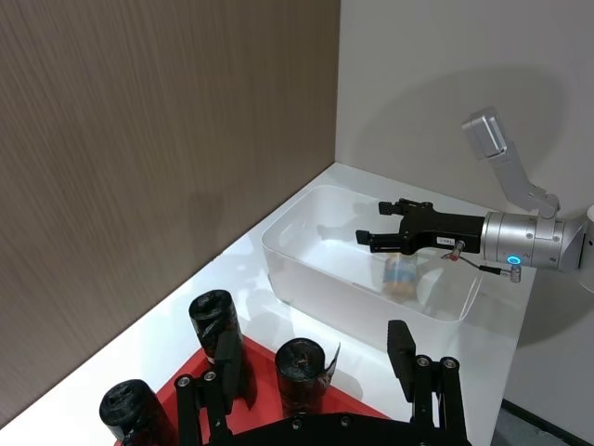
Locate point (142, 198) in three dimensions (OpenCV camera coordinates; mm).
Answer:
(-219, -27, 512)

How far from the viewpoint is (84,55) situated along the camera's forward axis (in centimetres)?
39.0

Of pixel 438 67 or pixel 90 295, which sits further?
pixel 438 67

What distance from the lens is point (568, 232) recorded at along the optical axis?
14.25 inches

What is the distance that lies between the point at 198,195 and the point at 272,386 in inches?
12.31

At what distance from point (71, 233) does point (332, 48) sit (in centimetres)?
61.6

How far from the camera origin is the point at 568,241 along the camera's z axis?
359mm

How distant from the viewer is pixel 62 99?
38.7 centimetres

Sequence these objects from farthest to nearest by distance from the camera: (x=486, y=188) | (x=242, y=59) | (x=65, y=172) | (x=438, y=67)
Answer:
(x=486, y=188), (x=438, y=67), (x=242, y=59), (x=65, y=172)

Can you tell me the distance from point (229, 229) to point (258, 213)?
0.271 feet

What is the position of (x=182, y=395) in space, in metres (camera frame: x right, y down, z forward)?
(-0.050, 0.077, 0.157)

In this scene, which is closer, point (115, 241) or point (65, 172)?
point (65, 172)

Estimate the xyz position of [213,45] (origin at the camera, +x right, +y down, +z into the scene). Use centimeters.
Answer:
(-12.2, -24.7, 52.3)

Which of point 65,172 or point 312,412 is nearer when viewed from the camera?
point 312,412

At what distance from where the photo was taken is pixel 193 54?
19.70 inches

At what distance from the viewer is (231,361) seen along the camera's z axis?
17.2 centimetres

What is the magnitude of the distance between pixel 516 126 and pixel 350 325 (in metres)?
0.491

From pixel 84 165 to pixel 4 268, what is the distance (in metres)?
0.140

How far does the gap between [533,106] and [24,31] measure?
74.5 centimetres

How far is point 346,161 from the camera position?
37.24 inches

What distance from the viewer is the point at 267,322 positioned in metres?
0.571

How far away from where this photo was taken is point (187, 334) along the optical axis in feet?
1.835

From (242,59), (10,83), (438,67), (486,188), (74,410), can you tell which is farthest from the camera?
(486,188)
